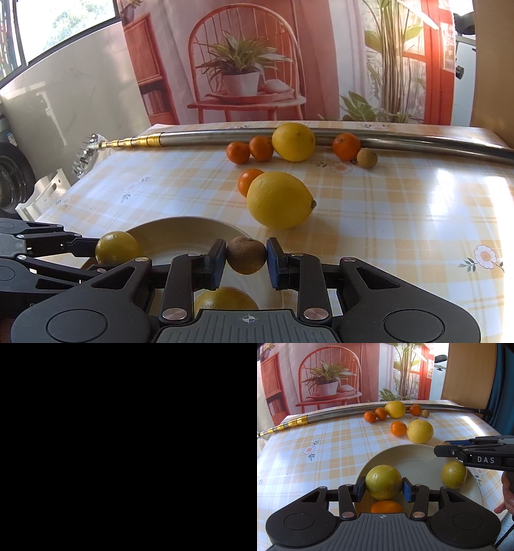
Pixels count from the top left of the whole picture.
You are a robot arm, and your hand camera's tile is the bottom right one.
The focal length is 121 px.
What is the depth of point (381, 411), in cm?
32.8
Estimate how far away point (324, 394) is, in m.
0.648
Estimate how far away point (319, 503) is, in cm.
6.6
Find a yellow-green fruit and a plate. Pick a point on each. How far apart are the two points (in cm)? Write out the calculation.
Yellow-green fruit: at (383, 481), depth ≈ 12.5 cm
Plate: at (417, 455), depth ≈ 22.1 cm
Difference in the image plane ≈ 6.9 cm
Depth difference = 22.1 − 12.5 = 9.6 cm
Distance = √(difference in the image plane² + depth difference²) = √(6.9² + 9.6²) = 11.8 cm
